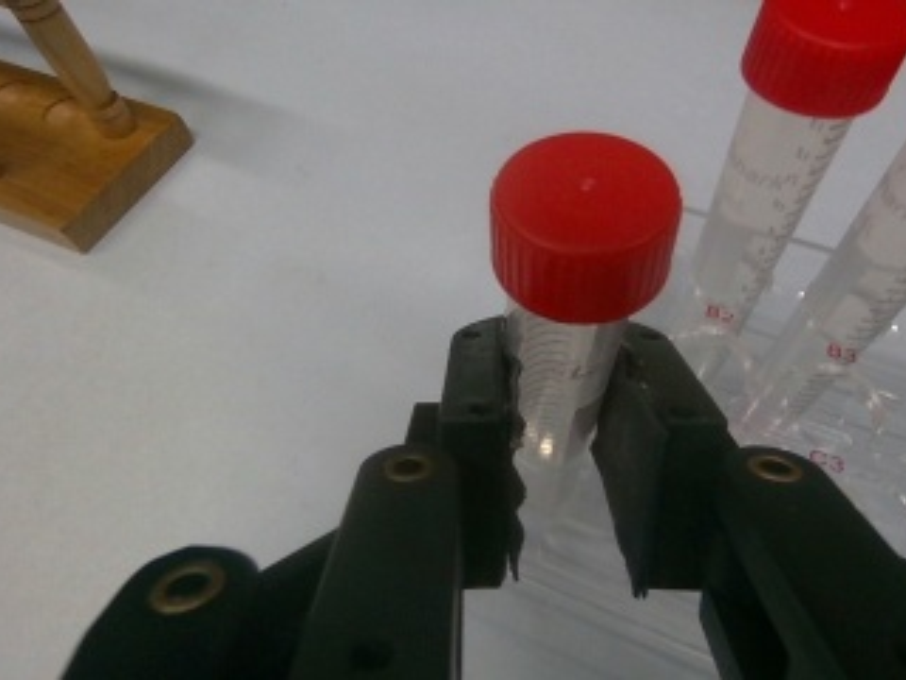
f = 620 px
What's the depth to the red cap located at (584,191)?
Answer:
6.0 centimetres
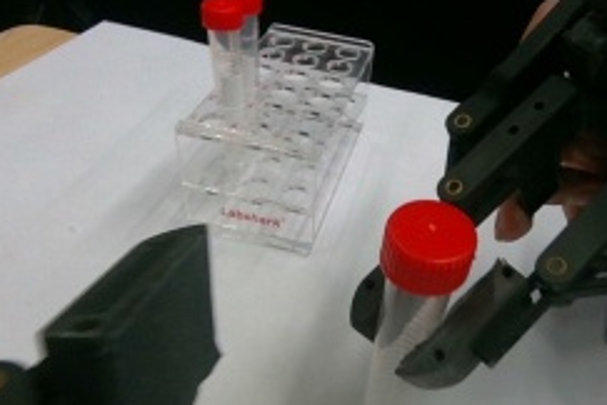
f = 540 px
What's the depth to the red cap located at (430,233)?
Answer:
12.3 centimetres
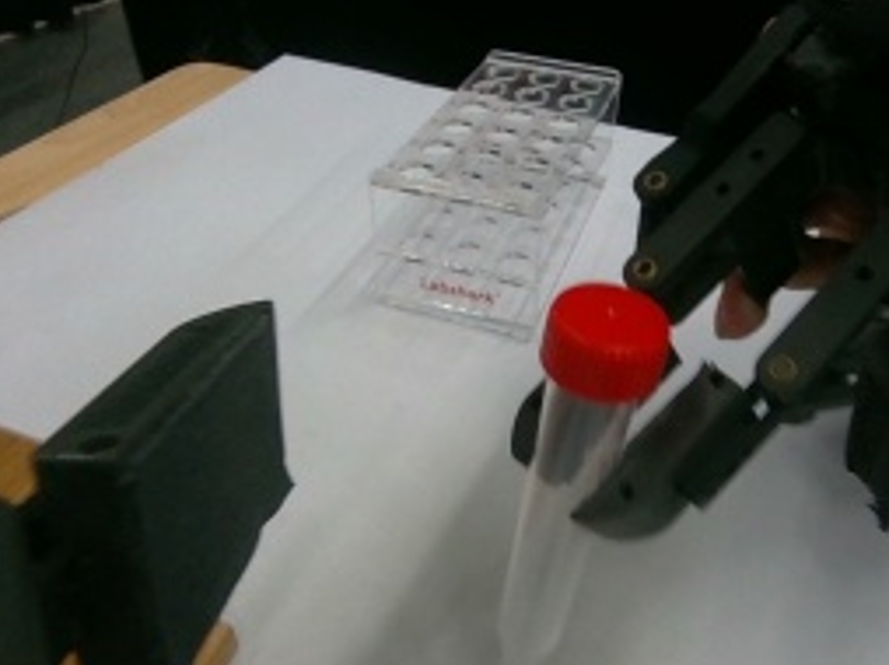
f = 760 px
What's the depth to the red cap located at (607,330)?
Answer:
12.4 centimetres
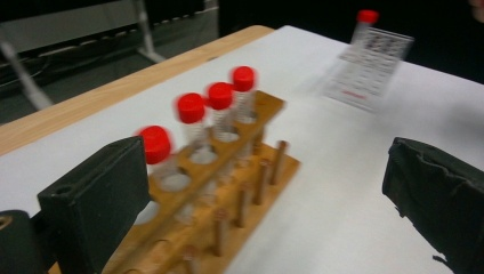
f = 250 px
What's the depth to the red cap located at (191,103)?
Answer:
16.0 centimetres
